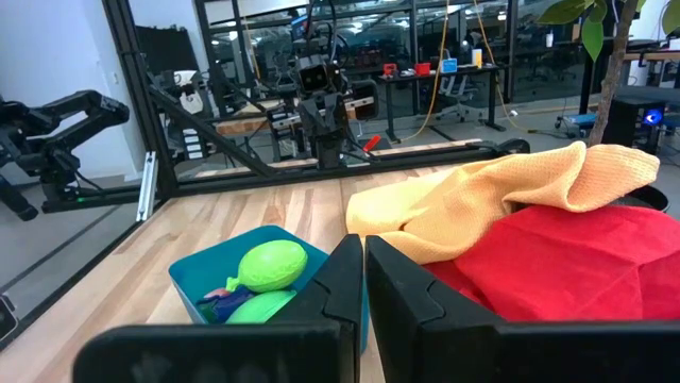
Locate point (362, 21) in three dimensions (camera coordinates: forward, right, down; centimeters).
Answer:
(430.1, 32.6, -210.3)

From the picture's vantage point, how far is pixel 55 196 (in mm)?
755

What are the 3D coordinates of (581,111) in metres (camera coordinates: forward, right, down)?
(3.860, 2.756, -0.897)

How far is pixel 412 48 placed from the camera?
4.404 metres

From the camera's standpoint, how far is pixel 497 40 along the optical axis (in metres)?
4.434

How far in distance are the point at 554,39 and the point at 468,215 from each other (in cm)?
537.5

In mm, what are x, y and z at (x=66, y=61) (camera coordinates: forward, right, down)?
(3366, -2650, -1272)

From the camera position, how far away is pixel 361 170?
758 mm

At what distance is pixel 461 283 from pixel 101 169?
4342mm

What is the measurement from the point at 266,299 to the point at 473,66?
4.357m

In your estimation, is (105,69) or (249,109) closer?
(249,109)

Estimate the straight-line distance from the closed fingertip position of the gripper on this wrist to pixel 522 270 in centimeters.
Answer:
21.8

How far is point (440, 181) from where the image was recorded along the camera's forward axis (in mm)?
530

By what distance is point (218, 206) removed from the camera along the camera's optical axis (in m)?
0.680

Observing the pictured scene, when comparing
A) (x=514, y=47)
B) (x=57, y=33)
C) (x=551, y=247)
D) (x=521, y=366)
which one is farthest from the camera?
(x=514, y=47)

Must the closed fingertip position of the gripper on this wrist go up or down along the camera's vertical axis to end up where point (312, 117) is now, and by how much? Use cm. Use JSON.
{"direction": "up", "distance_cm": 13.7}

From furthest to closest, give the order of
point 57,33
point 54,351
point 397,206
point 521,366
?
point 57,33, point 397,206, point 54,351, point 521,366

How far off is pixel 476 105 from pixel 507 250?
5.050 metres

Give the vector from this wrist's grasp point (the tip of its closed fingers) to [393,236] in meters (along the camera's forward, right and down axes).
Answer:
(0.285, 0.054, 0.033)

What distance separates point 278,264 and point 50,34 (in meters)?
4.276

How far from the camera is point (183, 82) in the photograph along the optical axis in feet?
7.443

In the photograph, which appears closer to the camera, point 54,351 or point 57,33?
point 54,351

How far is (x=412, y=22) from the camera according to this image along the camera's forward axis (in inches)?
169.31

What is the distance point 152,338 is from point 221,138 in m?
0.752

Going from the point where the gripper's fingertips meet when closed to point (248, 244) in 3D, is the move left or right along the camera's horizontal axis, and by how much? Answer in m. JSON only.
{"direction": "left", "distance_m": 0.113}

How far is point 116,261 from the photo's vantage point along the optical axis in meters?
0.512

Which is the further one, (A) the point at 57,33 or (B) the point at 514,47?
(B) the point at 514,47
